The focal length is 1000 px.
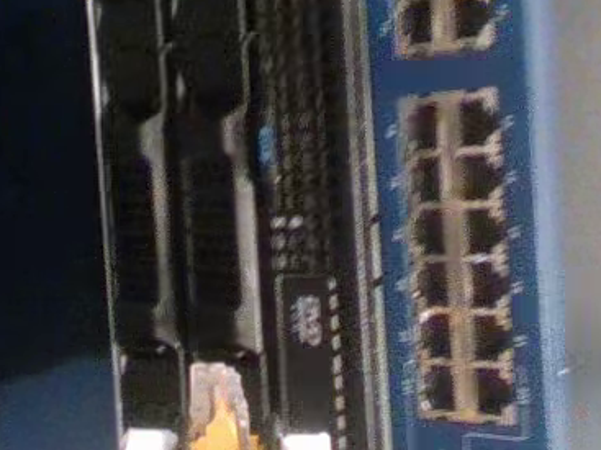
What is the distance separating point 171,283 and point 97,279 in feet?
0.091

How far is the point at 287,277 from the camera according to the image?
281 mm

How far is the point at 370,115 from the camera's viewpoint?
0.278m

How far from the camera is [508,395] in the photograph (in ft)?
0.881

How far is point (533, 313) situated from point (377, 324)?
4.3cm

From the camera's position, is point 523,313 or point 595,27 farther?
point 595,27

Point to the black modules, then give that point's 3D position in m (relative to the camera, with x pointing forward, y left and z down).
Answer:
(177,97), at (0.294, 0.036, -0.038)

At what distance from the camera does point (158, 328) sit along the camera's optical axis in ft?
0.986

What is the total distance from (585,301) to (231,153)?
10.9 centimetres

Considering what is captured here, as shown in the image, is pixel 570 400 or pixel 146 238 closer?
pixel 570 400

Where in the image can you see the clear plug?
(216, 388)

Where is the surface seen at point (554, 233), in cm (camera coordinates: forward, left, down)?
(26.5, -6.6, 0.2)

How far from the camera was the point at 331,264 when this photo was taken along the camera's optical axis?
0.275 meters

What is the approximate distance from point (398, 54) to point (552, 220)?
0.197 ft

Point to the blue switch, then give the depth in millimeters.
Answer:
[454,262], 272 millimeters

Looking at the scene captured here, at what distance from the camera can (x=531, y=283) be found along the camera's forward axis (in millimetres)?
263

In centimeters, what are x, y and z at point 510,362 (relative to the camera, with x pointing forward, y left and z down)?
(26.8, -5.5, 3.6)

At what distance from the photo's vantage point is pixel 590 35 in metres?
0.302

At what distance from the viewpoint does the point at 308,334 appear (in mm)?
279

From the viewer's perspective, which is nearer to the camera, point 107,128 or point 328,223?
point 328,223
